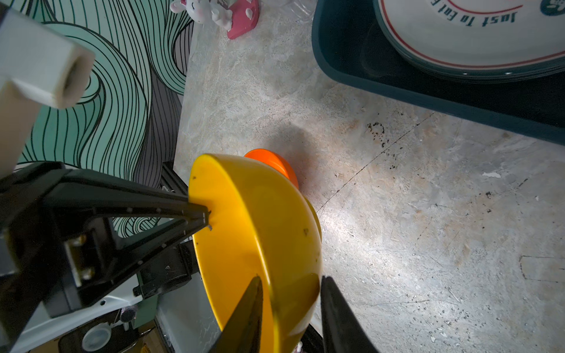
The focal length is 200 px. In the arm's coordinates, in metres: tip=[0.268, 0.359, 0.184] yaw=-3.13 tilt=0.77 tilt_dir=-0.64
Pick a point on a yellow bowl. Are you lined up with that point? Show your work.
Yellow bowl: at (262, 239)
Where the gripper would land if lowered straight down: (380, 215)
Gap right in the image ≈ 0.003 m
Gap up in the image ≈ 0.027 m (measured in the arm's xy plane; from this camera angle, the point appears below the landing spot)
Image right, in the arm's axes = (cos(yaw), sin(yaw)) = (cos(-3.13), sin(-3.13)) = (-1.000, -0.012)
Image up, in the arm's axes = (-sin(yaw), cos(yaw)) = (0.012, -1.000)
Move = gap right × image right + gap up × image up = 0.003 × (-1.000, -0.012) + 0.027 × (0.012, -1.000) = (-0.003, -0.027) m
Goal = tip + move = (0.268, 0.359) + (-0.003, -0.027) = (0.265, 0.332) m
Distance to move = √((-0.003)² + (-0.027)²) = 0.027 m
Lined up (within 0.02 m)? 0.027 ≥ 0.02, so no
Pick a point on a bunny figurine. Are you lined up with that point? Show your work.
Bunny figurine: at (214, 12)
Where the gripper would land if lowered straight down: (380, 215)
Gap right in the image ≈ -0.236 m
Gap up in the image ≈ 0.288 m
Image right, in the arm's axes = (cos(yaw), sin(yaw)) = (cos(-3.13), sin(-3.13)) = (-1.000, -0.012)
Image up, in the arm's axes = (-sin(yaw), cos(yaw)) = (0.012, -1.000)
Move = gap right × image right + gap up × image up = -0.236 × (-1.000, -0.012) + 0.288 × (0.012, -1.000) = (0.239, -0.285) m
Goal = tip + move = (0.268, 0.359) + (0.239, -0.285) = (0.507, 0.074) m
Distance to move = √(0.239² + (-0.285)²) = 0.372 m
Lined up (within 0.02 m)? 0.372 ≥ 0.02, so no
